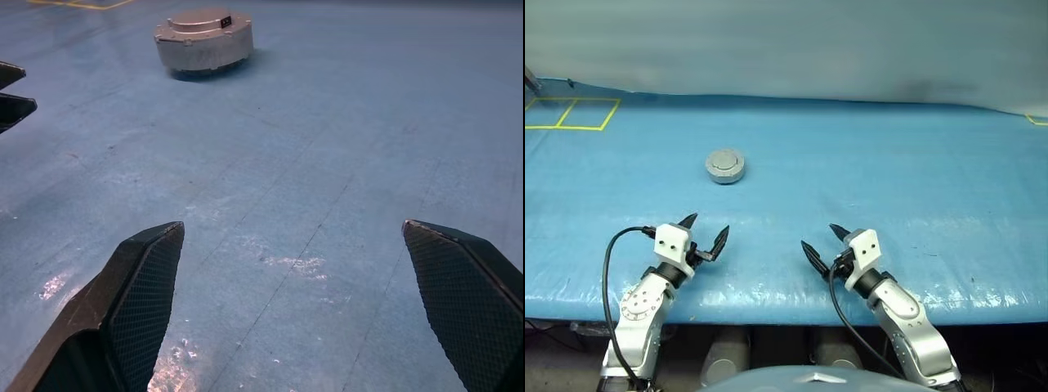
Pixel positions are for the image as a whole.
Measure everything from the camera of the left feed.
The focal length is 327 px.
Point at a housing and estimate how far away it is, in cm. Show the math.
Position in the image: (204, 41)
Edge pixels: (157, 49), (251, 35)
Size in the image = sqrt((251 - 157)**2 + (49 - 35)**2) = 95 px
Real size ~ 9.3 cm
Depth = focal length * real size / size in the image = 327 * 9.3 / 95 = 32.0 cm
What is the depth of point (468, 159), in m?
0.20
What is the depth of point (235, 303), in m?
0.14
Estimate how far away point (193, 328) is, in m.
0.14
